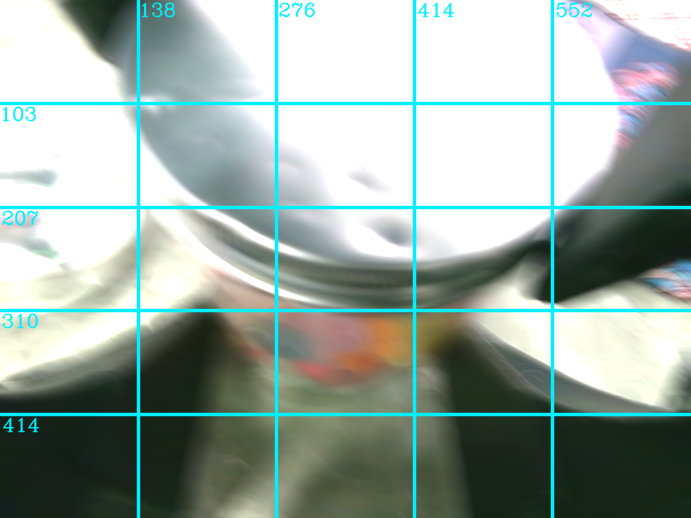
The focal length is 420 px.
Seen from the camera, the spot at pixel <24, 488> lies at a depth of 2.4 inches.
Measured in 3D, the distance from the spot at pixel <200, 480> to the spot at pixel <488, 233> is 4.7 inches.
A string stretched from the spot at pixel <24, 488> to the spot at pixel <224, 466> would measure 3.0 inches.
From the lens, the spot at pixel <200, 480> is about 5.1 inches away.
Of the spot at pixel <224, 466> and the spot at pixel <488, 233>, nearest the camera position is the spot at pixel <488, 233>.
